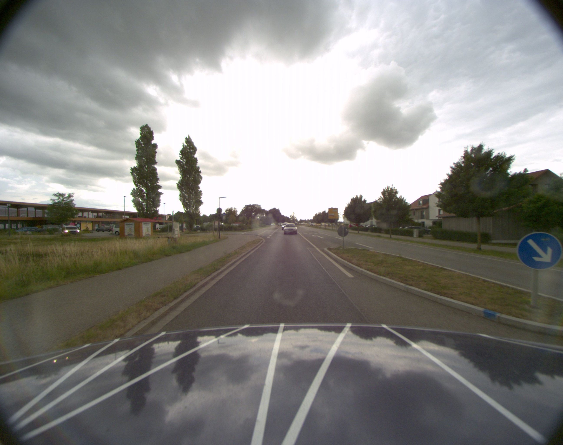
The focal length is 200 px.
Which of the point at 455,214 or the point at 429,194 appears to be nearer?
the point at 455,214

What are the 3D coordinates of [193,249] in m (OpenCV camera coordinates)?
(-5.64, 1.61, 12.57)

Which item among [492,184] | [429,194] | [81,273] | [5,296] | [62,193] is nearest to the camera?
[5,296]

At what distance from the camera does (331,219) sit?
59931mm

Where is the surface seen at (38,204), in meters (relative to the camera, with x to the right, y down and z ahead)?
(-69.92, -5.78, 56.66)

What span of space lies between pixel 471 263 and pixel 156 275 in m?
12.1

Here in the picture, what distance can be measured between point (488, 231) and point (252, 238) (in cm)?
2367

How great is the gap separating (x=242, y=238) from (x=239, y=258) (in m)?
13.0

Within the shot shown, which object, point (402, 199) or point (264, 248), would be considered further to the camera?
point (402, 199)

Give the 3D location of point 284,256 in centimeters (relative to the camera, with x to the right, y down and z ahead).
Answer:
(8, 159, 978)

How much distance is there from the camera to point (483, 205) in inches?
479

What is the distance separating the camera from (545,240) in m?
14.5

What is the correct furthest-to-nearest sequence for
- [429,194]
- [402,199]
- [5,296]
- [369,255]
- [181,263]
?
[429,194] > [402,199] > [369,255] > [181,263] > [5,296]

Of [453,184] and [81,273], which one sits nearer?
[81,273]

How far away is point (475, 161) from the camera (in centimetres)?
1345

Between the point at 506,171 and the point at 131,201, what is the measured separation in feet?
135

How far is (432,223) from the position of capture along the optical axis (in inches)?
1894

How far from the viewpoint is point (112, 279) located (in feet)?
20.6

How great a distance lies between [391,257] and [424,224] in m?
52.4

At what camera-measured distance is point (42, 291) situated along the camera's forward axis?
16.5 feet

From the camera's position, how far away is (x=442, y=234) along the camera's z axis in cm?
2410

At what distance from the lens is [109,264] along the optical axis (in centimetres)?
777

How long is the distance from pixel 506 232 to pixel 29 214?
101423 millimetres
